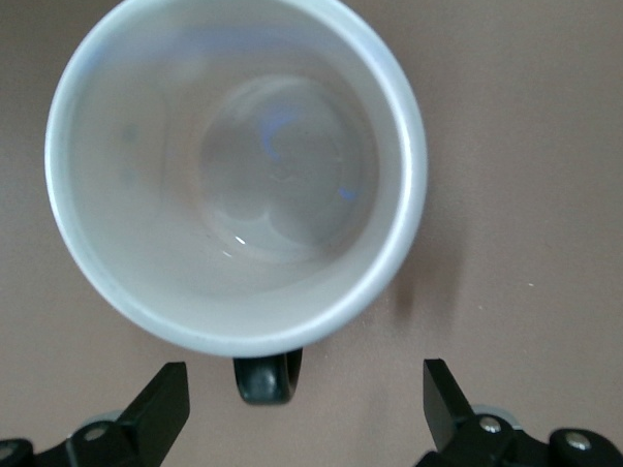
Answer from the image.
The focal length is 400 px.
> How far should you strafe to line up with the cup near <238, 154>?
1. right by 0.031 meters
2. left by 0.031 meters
2
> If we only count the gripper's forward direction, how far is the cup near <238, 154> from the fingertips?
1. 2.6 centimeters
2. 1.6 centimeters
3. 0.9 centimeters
1
